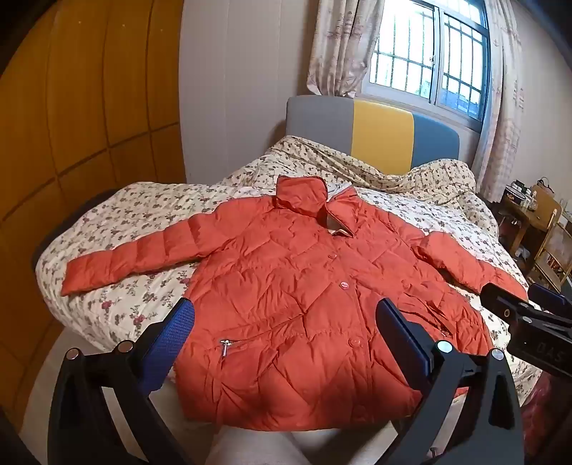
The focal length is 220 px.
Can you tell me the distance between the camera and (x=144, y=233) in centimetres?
50.7

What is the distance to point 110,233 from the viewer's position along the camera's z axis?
1.623 feet

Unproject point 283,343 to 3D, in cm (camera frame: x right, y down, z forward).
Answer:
(-0.3, 13.9, 27.2)

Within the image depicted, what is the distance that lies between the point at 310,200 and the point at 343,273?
24.0cm

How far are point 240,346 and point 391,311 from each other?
0.787 feet

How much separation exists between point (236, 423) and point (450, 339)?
0.346 meters

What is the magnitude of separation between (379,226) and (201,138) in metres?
1.627

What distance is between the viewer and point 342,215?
0.516 metres

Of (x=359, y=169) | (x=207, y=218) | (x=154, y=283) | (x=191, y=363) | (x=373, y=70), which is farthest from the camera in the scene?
(x=373, y=70)

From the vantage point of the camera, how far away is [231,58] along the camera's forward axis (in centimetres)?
117.4

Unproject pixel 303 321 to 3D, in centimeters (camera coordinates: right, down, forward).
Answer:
(2.5, 11.6, 29.8)

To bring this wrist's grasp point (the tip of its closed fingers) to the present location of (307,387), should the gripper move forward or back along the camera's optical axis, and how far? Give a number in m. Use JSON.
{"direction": "forward", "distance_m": 0.098}

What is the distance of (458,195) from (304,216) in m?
1.112

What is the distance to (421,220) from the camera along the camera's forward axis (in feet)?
2.045

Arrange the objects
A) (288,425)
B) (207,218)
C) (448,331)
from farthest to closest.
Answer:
(207,218), (448,331), (288,425)

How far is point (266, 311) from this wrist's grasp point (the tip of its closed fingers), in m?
0.202

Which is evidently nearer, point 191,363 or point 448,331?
point 191,363

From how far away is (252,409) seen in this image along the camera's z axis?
0.700ft

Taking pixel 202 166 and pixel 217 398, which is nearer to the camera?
pixel 217 398

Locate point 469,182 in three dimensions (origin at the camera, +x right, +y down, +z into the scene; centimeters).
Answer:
(112.3, -34.3, 96.8)

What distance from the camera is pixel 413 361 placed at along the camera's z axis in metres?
0.067

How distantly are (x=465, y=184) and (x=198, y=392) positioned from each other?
4.998 feet

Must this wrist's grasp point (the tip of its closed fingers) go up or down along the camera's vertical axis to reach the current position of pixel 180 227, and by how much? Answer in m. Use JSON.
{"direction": "up", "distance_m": 0.063}

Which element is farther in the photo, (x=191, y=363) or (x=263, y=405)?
(x=191, y=363)

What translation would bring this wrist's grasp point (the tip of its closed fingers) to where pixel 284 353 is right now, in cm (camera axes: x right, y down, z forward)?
(-0.2, 11.3, 12.9)

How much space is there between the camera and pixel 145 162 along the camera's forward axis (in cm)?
123.8

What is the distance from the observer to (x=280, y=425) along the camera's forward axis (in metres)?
0.201
